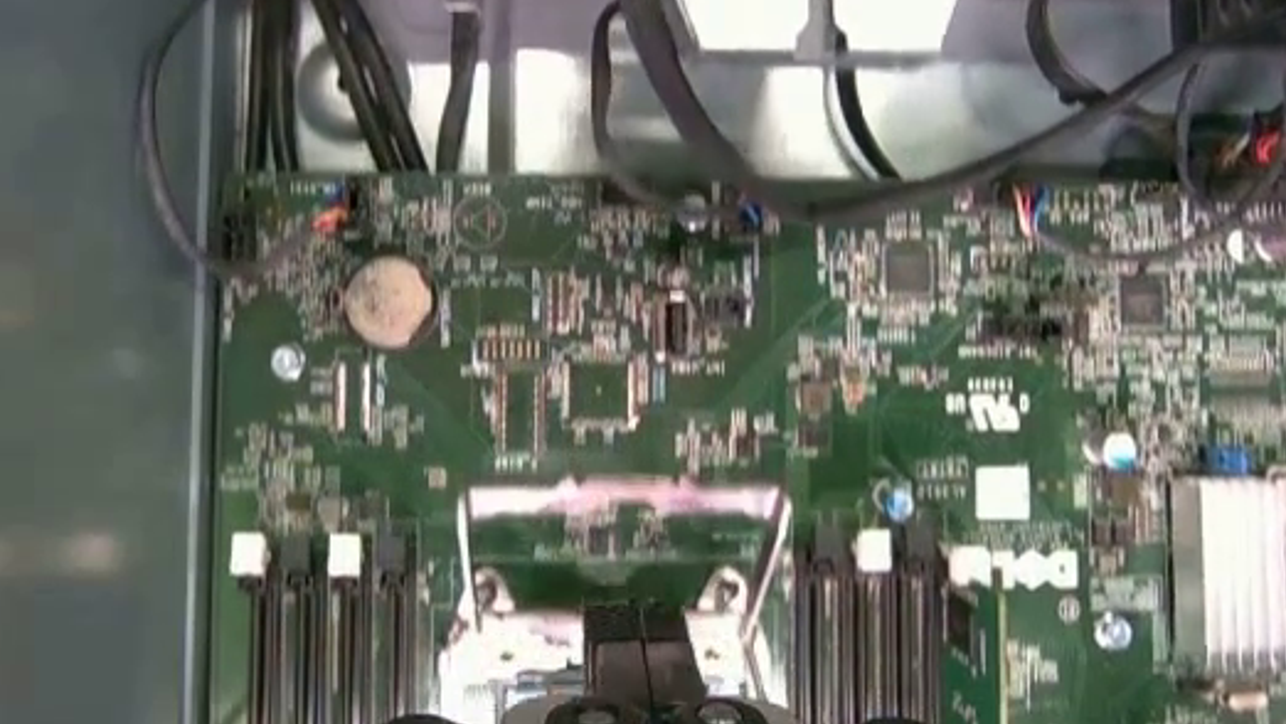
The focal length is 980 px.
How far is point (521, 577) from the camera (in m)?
0.225
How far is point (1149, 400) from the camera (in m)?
0.235
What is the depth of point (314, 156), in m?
0.247
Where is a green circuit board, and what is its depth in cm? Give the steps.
Pixel: (944, 390)
Edge pixels: (217, 480), (1168, 506)
Apparent span = √((1168 − 217)² + (506 − 480)²) = 951 px
True span ≈ 22.6 cm
Depth = focal length × true span ÷ apparent span = 980 × 22.6 ÷ 951 = 23.3 cm
